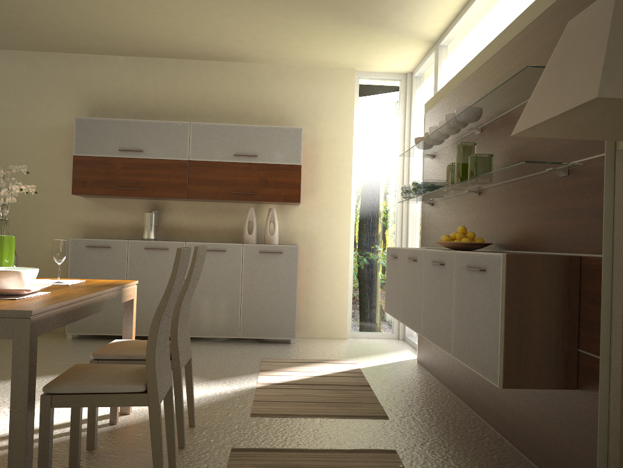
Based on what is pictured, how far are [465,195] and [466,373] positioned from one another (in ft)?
3.98

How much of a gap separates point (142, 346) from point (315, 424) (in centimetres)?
110

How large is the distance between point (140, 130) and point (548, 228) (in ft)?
13.8

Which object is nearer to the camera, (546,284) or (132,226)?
(546,284)

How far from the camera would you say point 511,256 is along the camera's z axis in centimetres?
229

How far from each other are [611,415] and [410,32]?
379 centimetres

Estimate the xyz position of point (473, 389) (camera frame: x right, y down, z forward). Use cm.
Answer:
(105, 100, 349)

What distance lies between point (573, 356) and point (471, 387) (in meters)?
1.32

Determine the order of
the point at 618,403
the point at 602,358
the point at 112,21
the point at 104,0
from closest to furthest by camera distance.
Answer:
the point at 618,403 < the point at 602,358 < the point at 104,0 < the point at 112,21

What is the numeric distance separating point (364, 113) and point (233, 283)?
7.86 ft

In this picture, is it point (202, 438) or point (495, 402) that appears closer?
point (202, 438)

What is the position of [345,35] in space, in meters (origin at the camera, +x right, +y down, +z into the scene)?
(0.32, -1.85, 5.04)

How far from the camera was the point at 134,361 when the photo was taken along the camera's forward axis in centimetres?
269

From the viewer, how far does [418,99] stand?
5.80 meters

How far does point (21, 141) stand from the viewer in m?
5.76

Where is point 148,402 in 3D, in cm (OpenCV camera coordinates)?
(-65, 66, 213)

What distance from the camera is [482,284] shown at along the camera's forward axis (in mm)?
2502

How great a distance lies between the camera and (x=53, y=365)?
4.32 metres

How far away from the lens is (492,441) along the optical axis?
2.96m

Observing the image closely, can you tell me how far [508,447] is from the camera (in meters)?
2.88

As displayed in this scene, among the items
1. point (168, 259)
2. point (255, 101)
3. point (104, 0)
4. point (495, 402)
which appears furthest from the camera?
point (255, 101)

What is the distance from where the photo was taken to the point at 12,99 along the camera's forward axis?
5.75m

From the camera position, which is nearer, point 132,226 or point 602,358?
point 602,358
